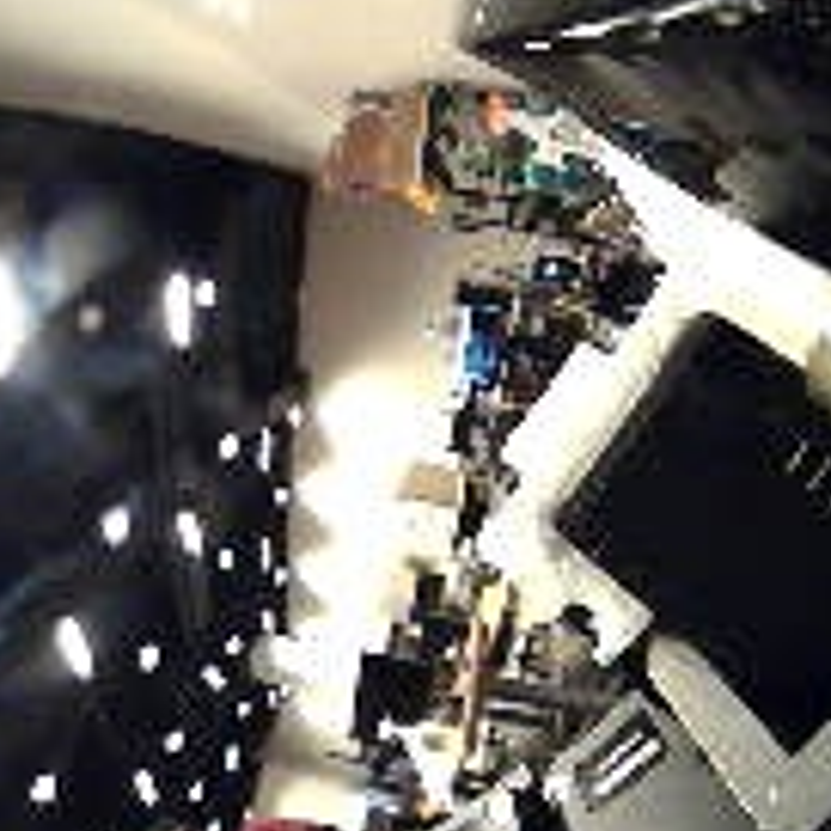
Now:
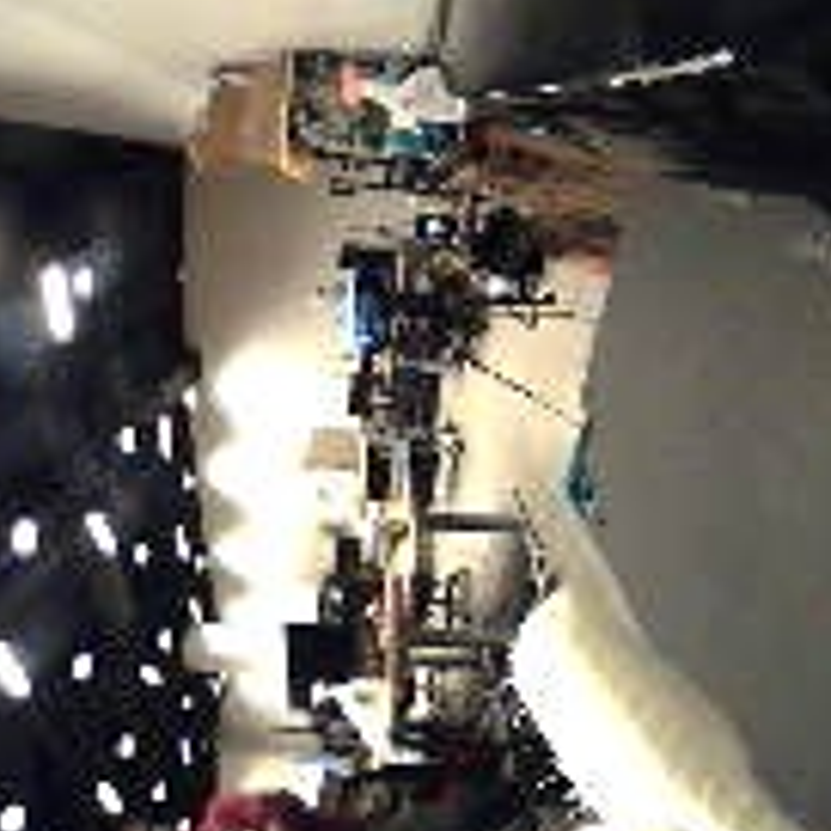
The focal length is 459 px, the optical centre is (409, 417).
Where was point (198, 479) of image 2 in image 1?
[290, 495]
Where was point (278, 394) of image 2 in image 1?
[380, 422]
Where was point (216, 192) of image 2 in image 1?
[343, 220]
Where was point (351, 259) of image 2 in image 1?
[467, 296]
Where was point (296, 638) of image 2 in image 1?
[369, 669]
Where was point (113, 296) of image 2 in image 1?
[229, 308]
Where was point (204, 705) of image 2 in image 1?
[259, 714]
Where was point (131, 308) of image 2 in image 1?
[246, 322]
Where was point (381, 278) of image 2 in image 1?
[497, 316]
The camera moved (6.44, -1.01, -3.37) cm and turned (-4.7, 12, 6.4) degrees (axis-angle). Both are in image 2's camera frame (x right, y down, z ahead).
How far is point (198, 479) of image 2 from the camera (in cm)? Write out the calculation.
Same point in image 1: (290, 495)
Lens distortion: too large to triangulate
Depth by eye ≈ 630.7 cm
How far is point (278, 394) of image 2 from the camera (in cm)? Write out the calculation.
Same point in image 1: (380, 422)
Lens distortion: small
With the camera's turn undone = (380, 422) rotated by (4.7, -12, -6.4) degrees = (279, 393)
Disparity in x = 279 - 278 = 1 px, too small to triangulate
Depth by eye ≈ 587.0 cm
